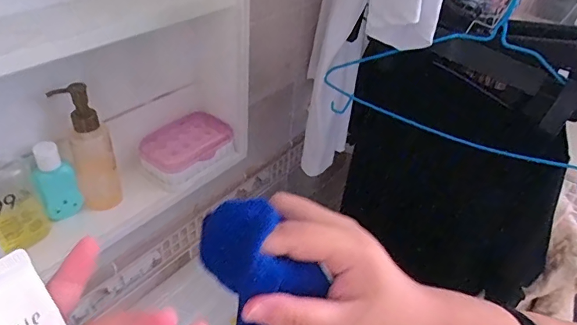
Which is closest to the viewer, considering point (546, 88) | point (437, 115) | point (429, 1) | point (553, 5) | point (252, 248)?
point (252, 248)

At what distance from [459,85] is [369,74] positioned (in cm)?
16.0

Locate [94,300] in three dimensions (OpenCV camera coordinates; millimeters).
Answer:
(-302, 215, 680)

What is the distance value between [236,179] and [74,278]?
0.65 m

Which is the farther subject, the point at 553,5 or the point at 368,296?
the point at 553,5

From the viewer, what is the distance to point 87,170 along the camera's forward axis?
1.666 ft

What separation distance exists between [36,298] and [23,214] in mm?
287

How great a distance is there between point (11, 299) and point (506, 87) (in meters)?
0.53

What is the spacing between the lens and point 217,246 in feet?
0.82

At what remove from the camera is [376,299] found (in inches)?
10.11

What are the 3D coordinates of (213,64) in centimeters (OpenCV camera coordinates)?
(-10.2, -13.4, 59.8)

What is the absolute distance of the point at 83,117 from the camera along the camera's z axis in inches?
18.48

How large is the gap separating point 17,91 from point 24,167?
0.257 ft

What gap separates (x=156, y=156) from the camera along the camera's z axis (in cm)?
56.8

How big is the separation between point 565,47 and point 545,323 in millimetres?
304

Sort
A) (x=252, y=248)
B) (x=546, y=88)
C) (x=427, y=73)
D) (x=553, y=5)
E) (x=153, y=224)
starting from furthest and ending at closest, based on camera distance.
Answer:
(x=553, y=5) → (x=153, y=224) → (x=427, y=73) → (x=546, y=88) → (x=252, y=248)

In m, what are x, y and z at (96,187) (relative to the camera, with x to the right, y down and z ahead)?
(-0.229, 0.030, 0.522)

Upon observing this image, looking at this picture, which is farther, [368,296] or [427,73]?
[427,73]

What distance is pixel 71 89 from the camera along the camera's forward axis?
454 mm

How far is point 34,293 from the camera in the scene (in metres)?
0.21

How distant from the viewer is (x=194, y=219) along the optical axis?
804 millimetres

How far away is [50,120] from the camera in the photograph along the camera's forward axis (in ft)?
1.54

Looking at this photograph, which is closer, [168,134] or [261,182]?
[168,134]
